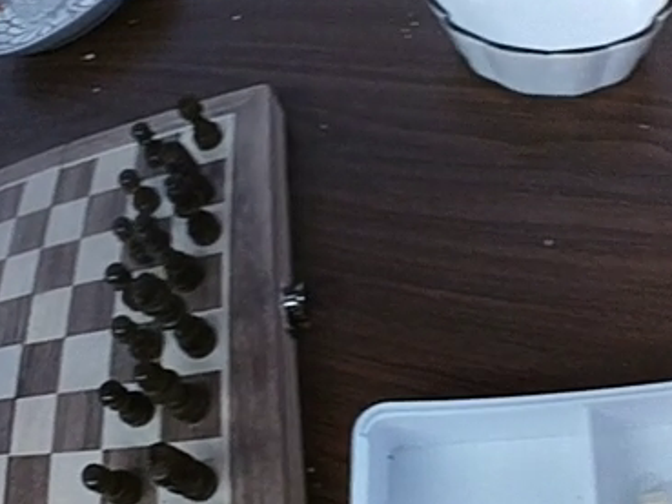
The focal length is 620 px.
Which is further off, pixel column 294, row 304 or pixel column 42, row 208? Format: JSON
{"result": "pixel column 42, row 208"}
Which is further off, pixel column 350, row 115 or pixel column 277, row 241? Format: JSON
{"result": "pixel column 350, row 115"}
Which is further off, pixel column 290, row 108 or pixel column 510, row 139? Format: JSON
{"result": "pixel column 290, row 108"}
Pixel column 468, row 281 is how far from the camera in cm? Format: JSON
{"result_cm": 27.8}
